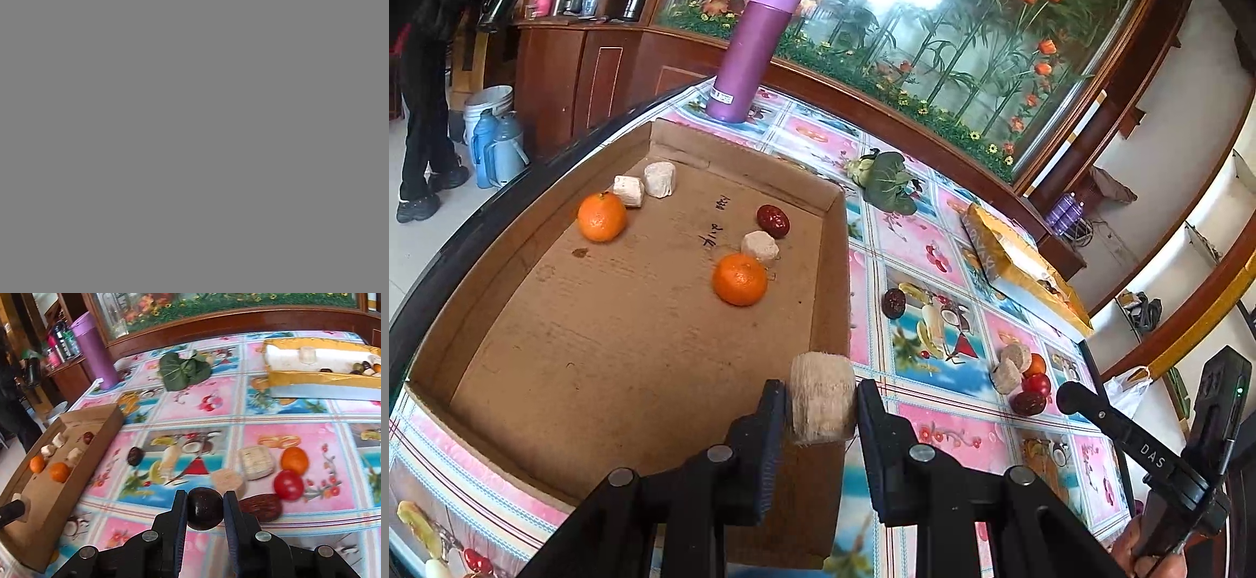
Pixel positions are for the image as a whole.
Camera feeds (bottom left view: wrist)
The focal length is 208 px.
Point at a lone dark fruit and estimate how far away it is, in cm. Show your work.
Location: (134, 456)
Opposite edges: (130, 466), (139, 447)
Size in the image = sqrt((139 - 130)^2 + (466 - 447)^2) = 21 px
True size: about 2.8 cm
Distance from the camera = focal length * true size / size in the image = 208 * 2.8 / 21 = 27.7 cm
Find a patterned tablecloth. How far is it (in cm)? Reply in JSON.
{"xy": [324, 442], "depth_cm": 22.2}
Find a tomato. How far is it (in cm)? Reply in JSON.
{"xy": [288, 484], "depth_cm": 17.4}
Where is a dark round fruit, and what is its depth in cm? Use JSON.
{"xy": [205, 508], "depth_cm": 11.2}
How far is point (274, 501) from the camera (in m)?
0.17
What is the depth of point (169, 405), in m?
0.36
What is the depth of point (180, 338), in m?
1.21
